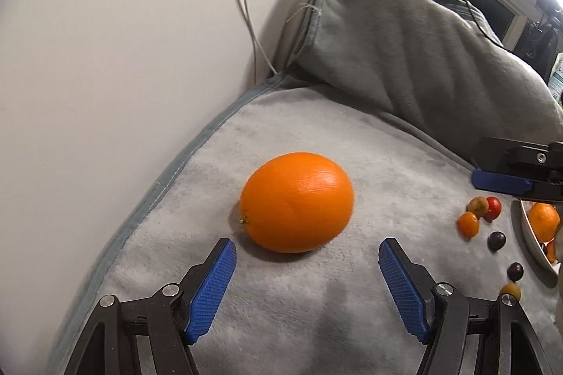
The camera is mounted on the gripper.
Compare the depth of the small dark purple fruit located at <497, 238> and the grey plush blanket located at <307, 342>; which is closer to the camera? The grey plush blanket.
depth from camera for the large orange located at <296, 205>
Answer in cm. 12.8 centimetres.
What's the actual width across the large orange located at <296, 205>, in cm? 7.1 centimetres.
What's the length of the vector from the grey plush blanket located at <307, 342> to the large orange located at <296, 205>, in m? 0.082 metres.
